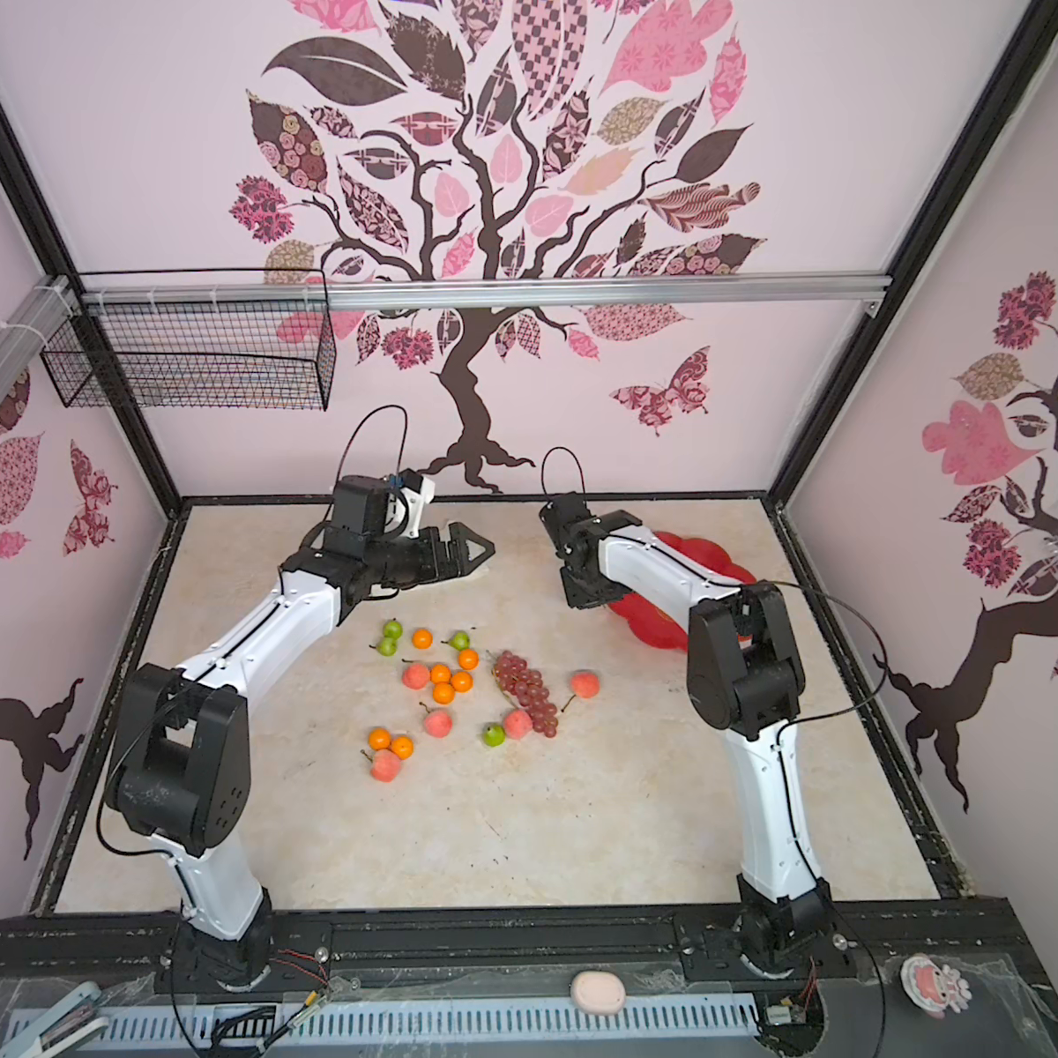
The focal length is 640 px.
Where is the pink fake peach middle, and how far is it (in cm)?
(437, 723), 90.6 cm
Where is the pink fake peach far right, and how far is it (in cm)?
(584, 684), 94.5 cm
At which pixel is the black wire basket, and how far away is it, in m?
(100, 363), 0.972 m
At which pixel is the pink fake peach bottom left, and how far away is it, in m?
(385, 766), 0.867 m
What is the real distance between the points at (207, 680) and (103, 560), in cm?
67.2
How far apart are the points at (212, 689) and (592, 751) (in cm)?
60.7
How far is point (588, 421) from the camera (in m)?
1.169
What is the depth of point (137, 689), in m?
0.481
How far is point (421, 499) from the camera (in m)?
0.812
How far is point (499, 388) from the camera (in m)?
1.105
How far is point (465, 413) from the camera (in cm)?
115.3
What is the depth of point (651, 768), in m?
0.901
